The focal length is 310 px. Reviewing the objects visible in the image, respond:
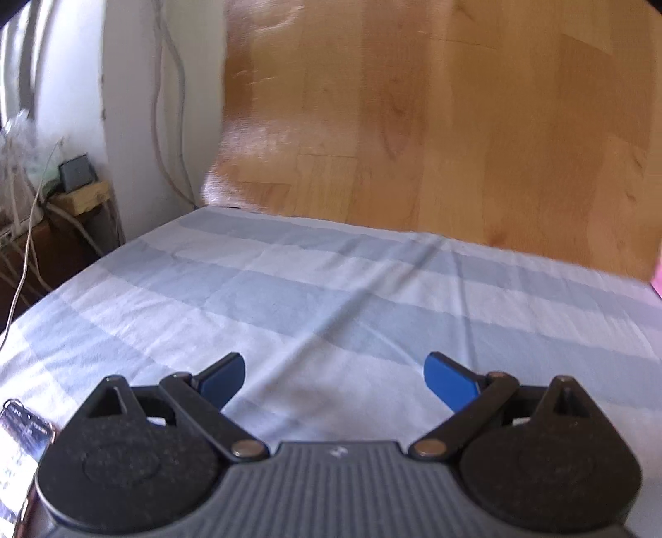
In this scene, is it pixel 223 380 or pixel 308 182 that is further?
pixel 308 182

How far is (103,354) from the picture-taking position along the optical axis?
6.27 inches

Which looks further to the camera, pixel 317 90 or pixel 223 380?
pixel 317 90

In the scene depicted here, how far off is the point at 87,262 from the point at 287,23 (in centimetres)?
47.0

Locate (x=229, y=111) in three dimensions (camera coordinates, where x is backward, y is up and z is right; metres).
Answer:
(-0.379, 0.250, -0.163)

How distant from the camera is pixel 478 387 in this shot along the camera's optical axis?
94mm

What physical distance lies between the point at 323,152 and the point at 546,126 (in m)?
0.300

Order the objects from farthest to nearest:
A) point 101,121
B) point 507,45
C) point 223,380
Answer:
point 101,121 > point 507,45 > point 223,380

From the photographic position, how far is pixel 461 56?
27.7 centimetres

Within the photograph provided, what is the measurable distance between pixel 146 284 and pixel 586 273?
0.475 meters

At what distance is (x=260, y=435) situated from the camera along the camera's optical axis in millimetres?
130

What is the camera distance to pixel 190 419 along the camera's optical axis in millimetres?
67

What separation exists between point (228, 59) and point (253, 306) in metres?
0.376

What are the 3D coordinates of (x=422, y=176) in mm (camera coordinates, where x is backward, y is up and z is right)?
(-368, 136, 104)

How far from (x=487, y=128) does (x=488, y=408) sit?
36.3cm

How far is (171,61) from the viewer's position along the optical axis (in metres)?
0.333

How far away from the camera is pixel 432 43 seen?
27.9 cm

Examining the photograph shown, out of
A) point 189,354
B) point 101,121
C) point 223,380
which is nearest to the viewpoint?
point 223,380

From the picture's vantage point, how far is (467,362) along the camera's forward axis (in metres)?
0.174

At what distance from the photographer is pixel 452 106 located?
0.317m

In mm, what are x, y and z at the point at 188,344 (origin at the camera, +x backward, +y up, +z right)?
(-176, -39, -96)

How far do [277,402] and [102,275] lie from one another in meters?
0.235
